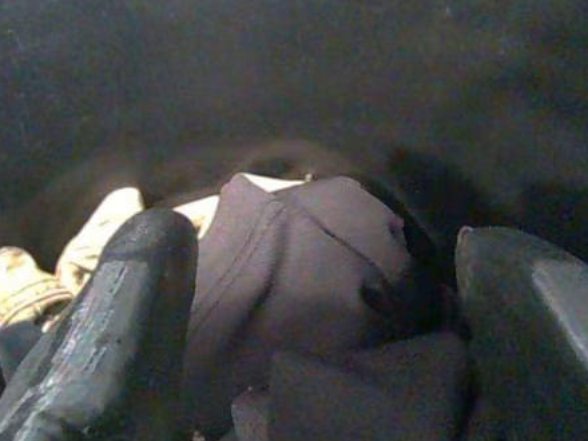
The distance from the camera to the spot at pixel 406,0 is 16.7 cm.
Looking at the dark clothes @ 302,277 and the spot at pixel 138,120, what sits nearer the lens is the dark clothes @ 302,277.
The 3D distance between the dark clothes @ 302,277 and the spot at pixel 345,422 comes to 8.4 cm.
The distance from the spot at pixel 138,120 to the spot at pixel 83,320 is 19.8 cm.
